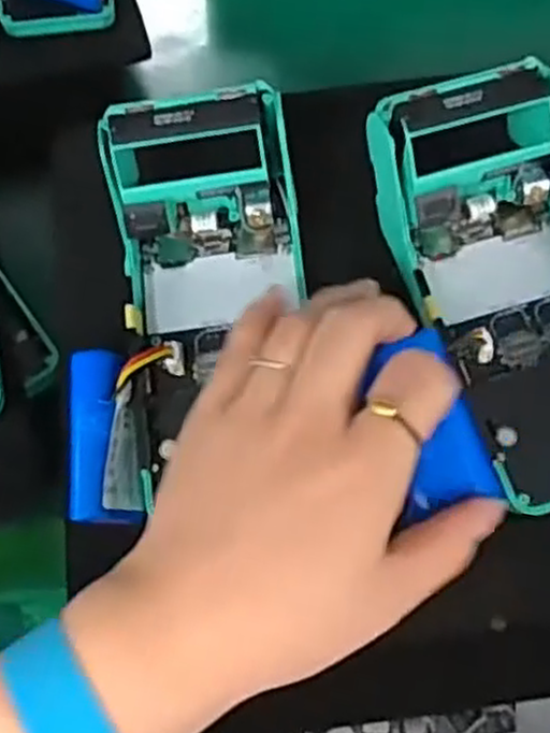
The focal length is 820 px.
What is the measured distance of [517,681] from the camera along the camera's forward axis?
344 millimetres

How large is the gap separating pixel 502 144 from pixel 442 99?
33mm

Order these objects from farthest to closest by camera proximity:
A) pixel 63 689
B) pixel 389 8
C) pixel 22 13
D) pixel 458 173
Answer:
pixel 389 8, pixel 22 13, pixel 458 173, pixel 63 689

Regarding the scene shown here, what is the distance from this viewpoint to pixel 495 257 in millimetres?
356

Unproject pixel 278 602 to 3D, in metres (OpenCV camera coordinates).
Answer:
(0.001, 0.071, 0.256)

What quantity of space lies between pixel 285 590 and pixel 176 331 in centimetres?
13.4

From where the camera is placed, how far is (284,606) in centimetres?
25.7

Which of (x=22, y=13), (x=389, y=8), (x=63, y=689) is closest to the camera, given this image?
(x=63, y=689)

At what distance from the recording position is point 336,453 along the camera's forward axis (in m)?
0.255

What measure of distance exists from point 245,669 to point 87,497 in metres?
0.098

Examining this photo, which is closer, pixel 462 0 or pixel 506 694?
pixel 506 694

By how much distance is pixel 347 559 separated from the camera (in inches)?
10.16

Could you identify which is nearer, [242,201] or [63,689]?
[63,689]

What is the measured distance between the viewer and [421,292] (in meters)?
0.335

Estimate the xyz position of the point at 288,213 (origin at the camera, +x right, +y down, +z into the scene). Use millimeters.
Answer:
(6, -65, 341)

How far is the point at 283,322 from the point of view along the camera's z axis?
287 millimetres

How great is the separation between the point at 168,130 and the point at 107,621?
18.3cm

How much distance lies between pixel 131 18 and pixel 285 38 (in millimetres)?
180

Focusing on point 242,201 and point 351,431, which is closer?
point 351,431

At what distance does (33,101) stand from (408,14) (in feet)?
1.112

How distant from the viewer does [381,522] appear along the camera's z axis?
0.858ft

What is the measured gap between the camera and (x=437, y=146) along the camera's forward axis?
0.318 metres

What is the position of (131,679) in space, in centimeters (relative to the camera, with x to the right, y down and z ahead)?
(-4.2, 9.0, 24.6)
